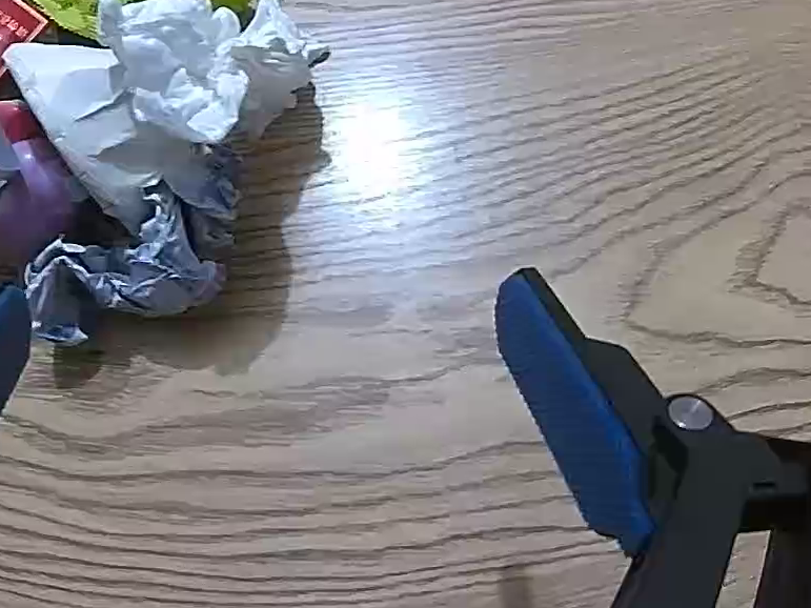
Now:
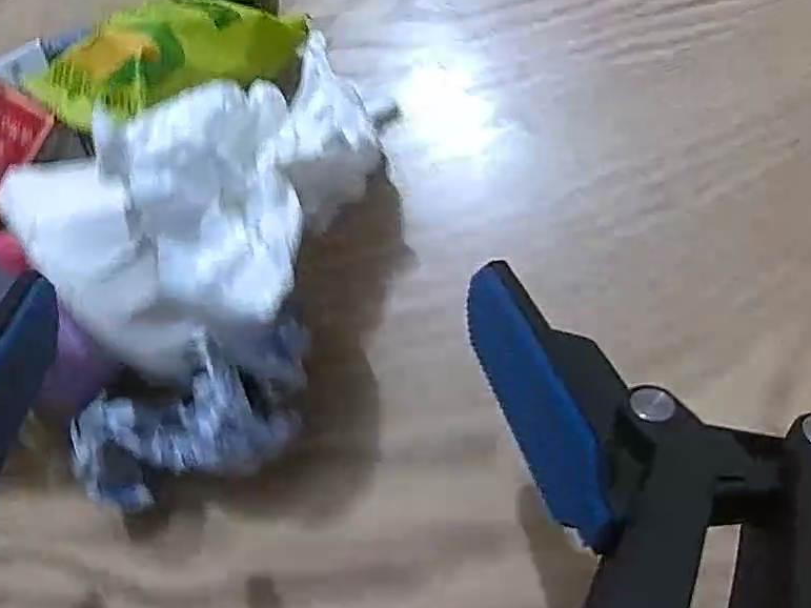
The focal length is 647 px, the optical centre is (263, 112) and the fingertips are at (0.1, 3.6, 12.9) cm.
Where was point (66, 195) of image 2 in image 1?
[63, 58]
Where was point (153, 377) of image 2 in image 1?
[111, 207]
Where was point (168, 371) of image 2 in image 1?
[124, 206]
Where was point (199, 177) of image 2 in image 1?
[175, 47]
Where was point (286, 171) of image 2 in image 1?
[240, 56]
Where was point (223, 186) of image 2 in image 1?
[190, 62]
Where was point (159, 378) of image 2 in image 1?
[116, 209]
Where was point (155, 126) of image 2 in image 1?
[144, 9]
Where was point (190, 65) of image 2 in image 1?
out of view
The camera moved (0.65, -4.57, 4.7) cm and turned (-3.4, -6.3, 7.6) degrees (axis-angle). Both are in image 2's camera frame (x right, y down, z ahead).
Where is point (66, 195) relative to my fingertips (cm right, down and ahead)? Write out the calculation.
Match in image 1: (63, 58)
Lens distortion: small
Corrected for the turn = (63, 58) rotated by (3.4, 6.3, -7.6) degrees = (130, 43)
Parallax in y = 43 - 195 = -152 px
Pixels from centre = 43 - 112 = -69 px
Depth = (focal length * move down - pixels from centre * move ahead) / parallax = (647 * (-4.57) - (-69) * 4.7) / (-152) = (-2956.79 - (-324.3)) / (-152) = -2632.49 / (-152) = 17.3 cm
Right of the camera ~ -5.5 cm
Down from the camera ~ 2.3 cm
Offset = (right, down, depth) - fingertips = (-5.5, 2.3, 17.3) - (0.1, 3.6, 12.9) = (-5.6, -1.3, 4.4) cm
Between the fingers? no
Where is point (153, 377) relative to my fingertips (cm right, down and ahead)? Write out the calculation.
Match in image 1: (111, 207)
Lens distortion: too large to triangulate
Estimated depth ~ 16.0 cm
Right of the camera ~ -2.9 cm
Down from the camera ~ 7.0 cm
Offset = (right, down, depth) - fingertips = (-2.9, 7.0, 16.0) - (0.1, 3.6, 12.9) = (-3.0, 3.4, 3.1) cm
Between the fingers? no
